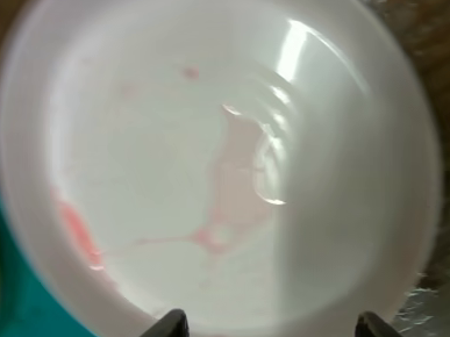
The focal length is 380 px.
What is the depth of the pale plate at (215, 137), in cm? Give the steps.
Actual size ≈ 18.5 cm
Opposite edges: (0, 184), (438, 184)
Size in pixels = 438 - 0 = 438 px
Distance = focal length * actual size / size in pixels = 380 * 18.5 / 438 = 16.1 cm
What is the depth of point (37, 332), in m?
0.235
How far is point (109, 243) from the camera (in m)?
0.190
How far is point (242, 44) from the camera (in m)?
0.145
